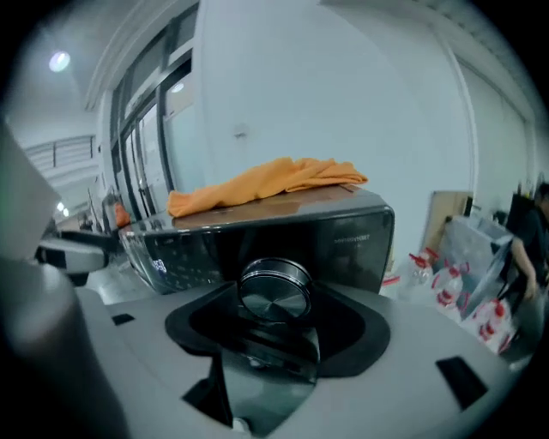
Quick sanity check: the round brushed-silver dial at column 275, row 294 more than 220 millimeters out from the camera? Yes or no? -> no
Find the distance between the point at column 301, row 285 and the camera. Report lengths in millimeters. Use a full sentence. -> The range from the camera to the point at column 301, row 285 is 91 millimeters.
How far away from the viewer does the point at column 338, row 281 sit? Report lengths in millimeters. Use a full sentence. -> The distance from the camera to the point at column 338, row 281 is 106 millimeters.
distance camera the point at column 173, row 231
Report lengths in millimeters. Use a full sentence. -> Seen from the camera, the point at column 173, row 231 lies at a depth of 128 millimeters.
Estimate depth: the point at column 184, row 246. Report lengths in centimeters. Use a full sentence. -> From the lens, the point at column 184, row 246 is about 12.6 centimeters away.
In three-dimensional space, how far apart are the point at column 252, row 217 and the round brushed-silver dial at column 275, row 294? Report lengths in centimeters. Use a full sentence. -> The point at column 252, row 217 and the round brushed-silver dial at column 275, row 294 sit about 6.8 centimeters from each other.
